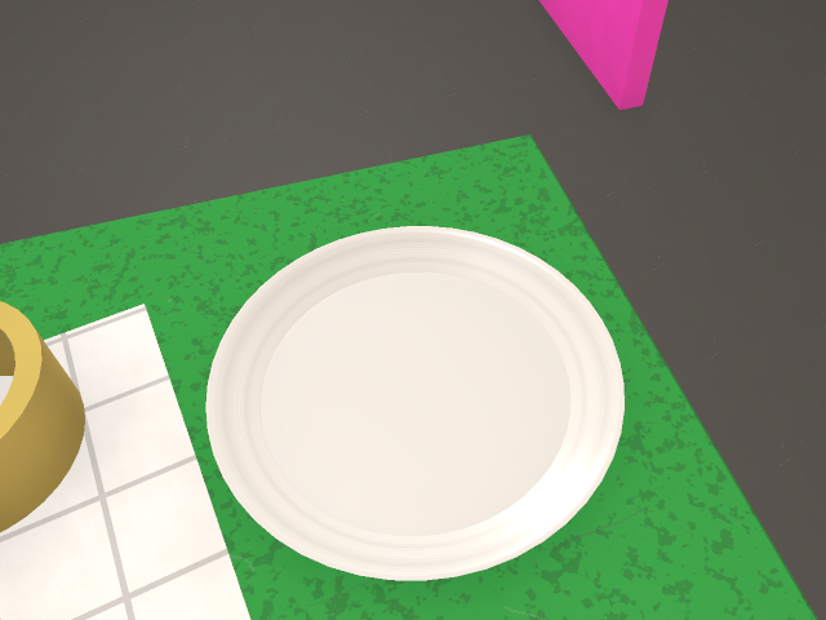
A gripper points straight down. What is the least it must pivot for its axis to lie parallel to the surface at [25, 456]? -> approx. 0 deg
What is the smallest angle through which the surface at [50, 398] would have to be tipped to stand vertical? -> approx. 0 deg
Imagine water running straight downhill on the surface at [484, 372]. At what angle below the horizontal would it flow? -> approx. 0 deg
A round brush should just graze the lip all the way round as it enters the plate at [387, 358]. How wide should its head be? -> approx. 18.5 cm
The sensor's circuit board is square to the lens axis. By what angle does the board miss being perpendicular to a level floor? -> approx. 51 deg
